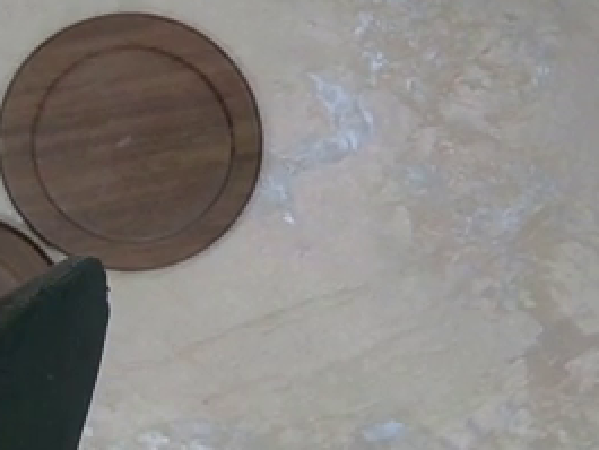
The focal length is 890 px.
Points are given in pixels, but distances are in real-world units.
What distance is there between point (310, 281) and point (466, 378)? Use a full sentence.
The actual distance between point (310, 281) and point (466, 378) is close to 0.077 m.
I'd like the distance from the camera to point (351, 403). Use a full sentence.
The distance from the camera to point (351, 403) is 0.351 m.
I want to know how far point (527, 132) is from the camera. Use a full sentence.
The picture puts point (527, 132) at a depth of 0.344 m.
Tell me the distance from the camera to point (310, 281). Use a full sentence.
The distance between the camera and point (310, 281) comes out to 0.339 m.
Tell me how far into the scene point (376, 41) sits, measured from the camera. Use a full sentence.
From where the picture was taken, point (376, 41) is about 0.328 m away.
